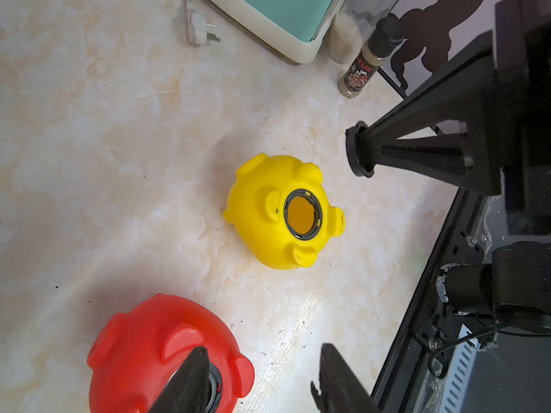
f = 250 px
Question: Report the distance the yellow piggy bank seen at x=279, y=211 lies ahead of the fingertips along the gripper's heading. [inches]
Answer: roughly 5.7 inches

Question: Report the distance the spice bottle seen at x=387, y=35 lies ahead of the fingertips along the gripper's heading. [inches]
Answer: roughly 13.1 inches

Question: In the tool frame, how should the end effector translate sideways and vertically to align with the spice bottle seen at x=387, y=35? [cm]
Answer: right by 16.7 centimetres; up by 13.7 centimetres

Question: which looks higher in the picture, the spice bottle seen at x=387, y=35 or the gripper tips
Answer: the spice bottle seen at x=387, y=35

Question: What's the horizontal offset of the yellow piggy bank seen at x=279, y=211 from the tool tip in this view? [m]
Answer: right by 0.018 metres

